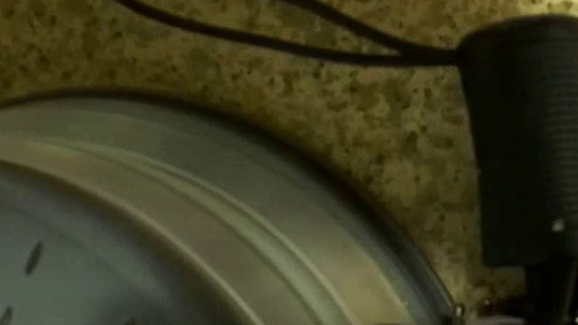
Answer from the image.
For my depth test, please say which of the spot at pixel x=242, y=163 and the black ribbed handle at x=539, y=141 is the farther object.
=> That's the spot at pixel x=242, y=163.
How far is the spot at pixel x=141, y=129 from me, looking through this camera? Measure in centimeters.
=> I'd estimate 22.4 cm.
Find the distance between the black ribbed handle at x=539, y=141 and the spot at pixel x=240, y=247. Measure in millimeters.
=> I get 73 mm.
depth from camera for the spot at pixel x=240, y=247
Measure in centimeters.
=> 18.0 cm or so.
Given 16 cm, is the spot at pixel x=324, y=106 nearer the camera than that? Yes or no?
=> no
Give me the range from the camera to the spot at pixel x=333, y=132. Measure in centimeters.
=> 23.1 cm, roughly.
